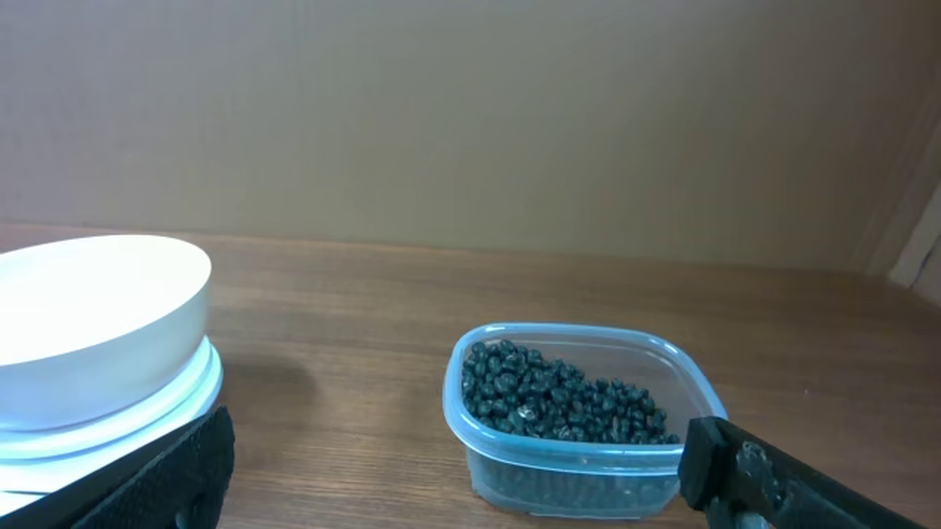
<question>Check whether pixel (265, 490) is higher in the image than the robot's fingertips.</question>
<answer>No.</answer>
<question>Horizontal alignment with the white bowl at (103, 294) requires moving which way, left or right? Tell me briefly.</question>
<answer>Hmm, left.</answer>
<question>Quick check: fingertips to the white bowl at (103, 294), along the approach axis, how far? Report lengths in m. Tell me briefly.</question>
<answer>0.250 m.</answer>
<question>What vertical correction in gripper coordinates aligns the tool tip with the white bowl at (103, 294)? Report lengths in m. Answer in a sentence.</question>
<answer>It's 0.103 m down in the gripper's frame.</answer>
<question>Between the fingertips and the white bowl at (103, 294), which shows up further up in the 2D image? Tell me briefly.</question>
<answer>The white bowl at (103, 294) is further up in the 2D image.</answer>
